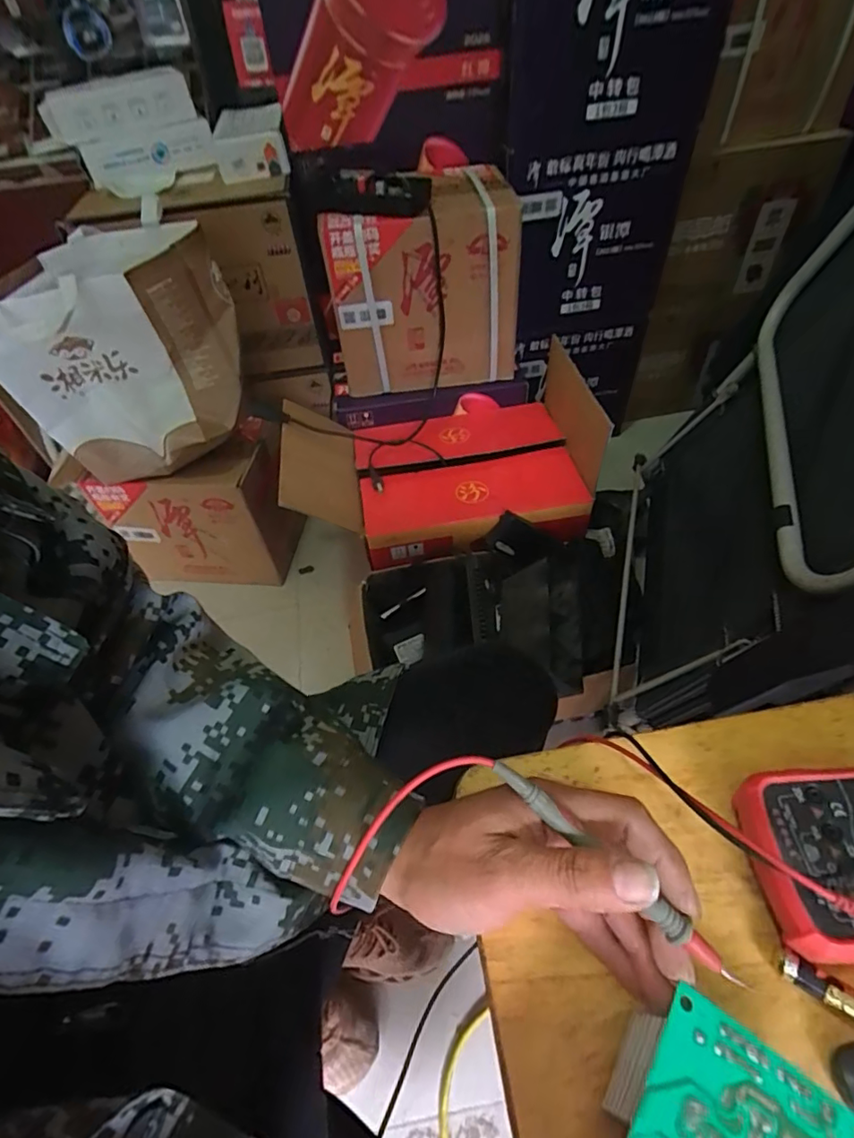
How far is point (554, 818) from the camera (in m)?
0.241
